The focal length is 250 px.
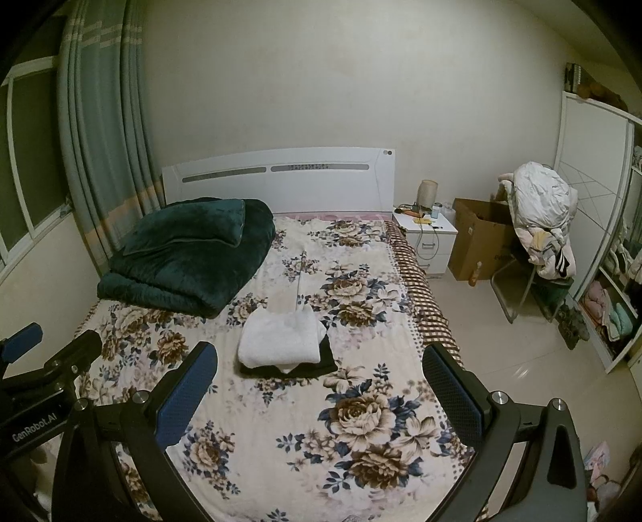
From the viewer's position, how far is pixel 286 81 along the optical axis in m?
1.23

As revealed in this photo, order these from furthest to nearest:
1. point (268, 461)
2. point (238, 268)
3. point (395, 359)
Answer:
point (238, 268), point (395, 359), point (268, 461)

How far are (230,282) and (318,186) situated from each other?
973 mm

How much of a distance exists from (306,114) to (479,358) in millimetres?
1889

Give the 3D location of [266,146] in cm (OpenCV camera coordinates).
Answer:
(-36.3, -85.2, 149.6)

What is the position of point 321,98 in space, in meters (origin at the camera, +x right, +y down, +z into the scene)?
(0.008, -1.128, 1.311)

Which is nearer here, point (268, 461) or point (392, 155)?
point (268, 461)

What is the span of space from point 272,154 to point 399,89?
98.8 centimetres

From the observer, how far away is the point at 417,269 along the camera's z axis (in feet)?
3.76

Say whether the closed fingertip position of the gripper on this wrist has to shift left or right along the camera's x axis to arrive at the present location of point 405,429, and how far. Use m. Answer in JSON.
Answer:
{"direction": "right", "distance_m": 0.235}

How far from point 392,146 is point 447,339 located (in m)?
1.33

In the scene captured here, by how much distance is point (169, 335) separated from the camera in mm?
808

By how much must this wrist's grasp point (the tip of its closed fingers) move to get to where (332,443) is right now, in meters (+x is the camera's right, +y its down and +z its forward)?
(0.031, 0.418, 0.409)

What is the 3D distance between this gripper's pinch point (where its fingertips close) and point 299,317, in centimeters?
67.0

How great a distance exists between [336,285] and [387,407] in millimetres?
567

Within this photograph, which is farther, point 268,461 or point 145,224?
point 145,224

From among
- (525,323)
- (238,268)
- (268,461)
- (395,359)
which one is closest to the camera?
(268,461)

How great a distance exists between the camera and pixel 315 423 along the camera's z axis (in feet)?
1.93

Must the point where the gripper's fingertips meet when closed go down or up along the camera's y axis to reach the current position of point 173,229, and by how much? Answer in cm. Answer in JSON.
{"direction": "up", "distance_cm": 24.4}

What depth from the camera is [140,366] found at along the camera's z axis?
67.8 centimetres

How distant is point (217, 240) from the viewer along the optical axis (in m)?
1.09

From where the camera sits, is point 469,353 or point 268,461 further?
point 469,353

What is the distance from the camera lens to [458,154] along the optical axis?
1.51m

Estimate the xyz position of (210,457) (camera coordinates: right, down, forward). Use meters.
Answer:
(-0.300, 0.506, 0.480)

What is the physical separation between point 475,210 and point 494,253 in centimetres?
43.1

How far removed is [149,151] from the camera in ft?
4.50

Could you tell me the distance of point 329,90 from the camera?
4.196ft
